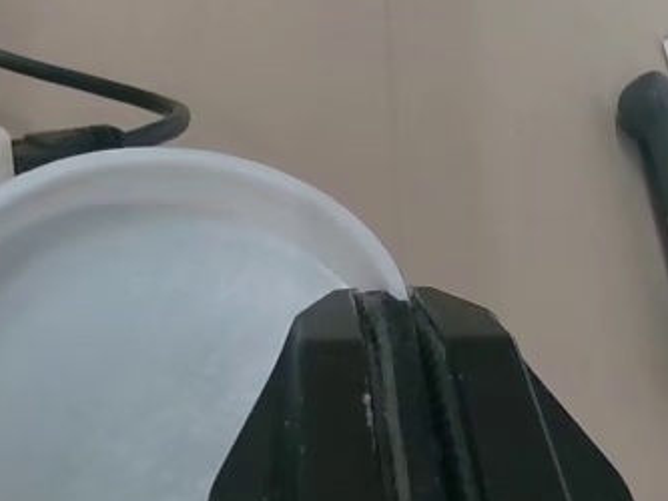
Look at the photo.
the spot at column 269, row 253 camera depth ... 4 in
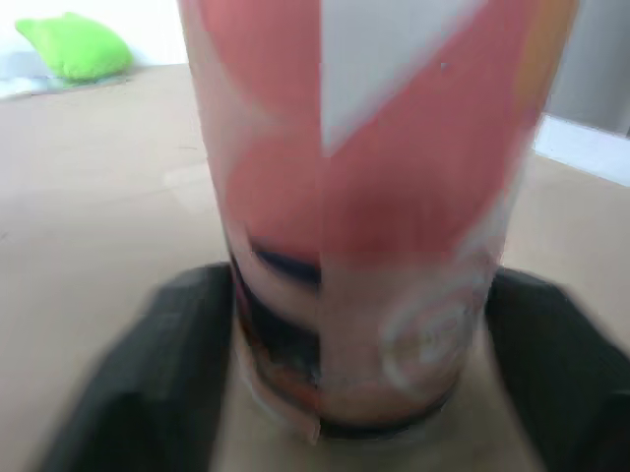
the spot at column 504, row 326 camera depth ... 3 in
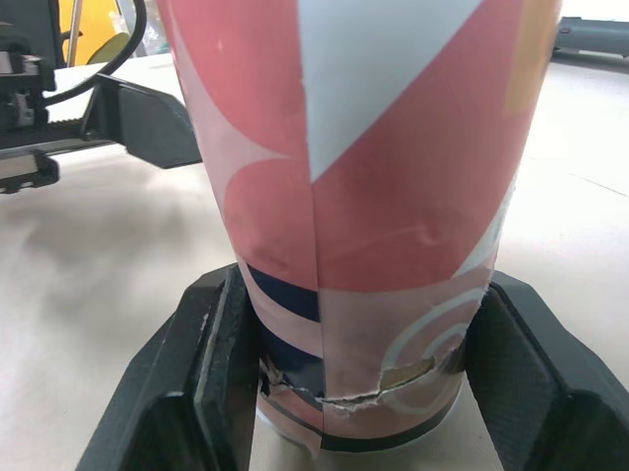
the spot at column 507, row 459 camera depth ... 3 in
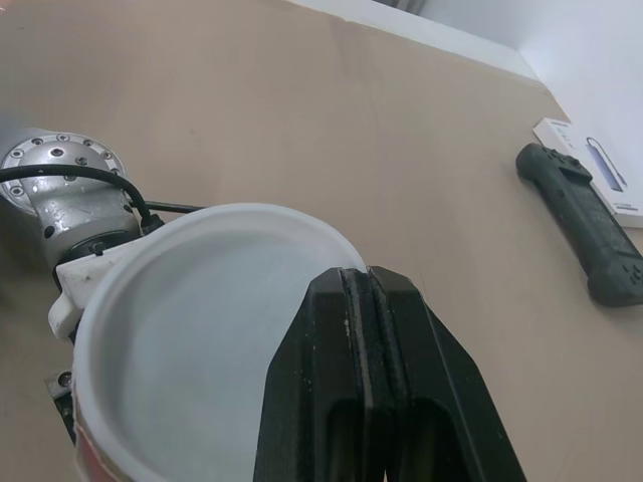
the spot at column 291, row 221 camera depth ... 4 in
